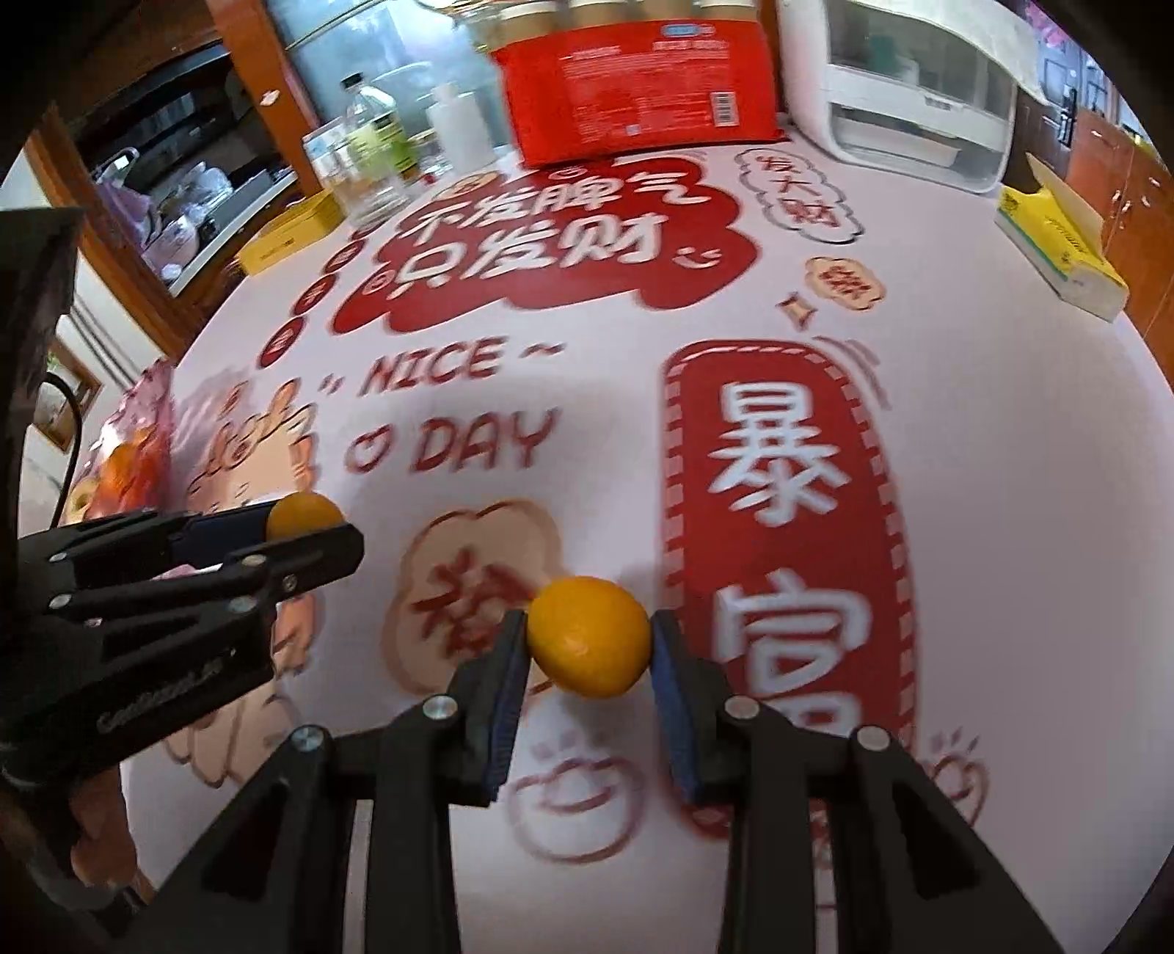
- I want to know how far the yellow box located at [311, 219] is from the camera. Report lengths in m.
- 0.41m
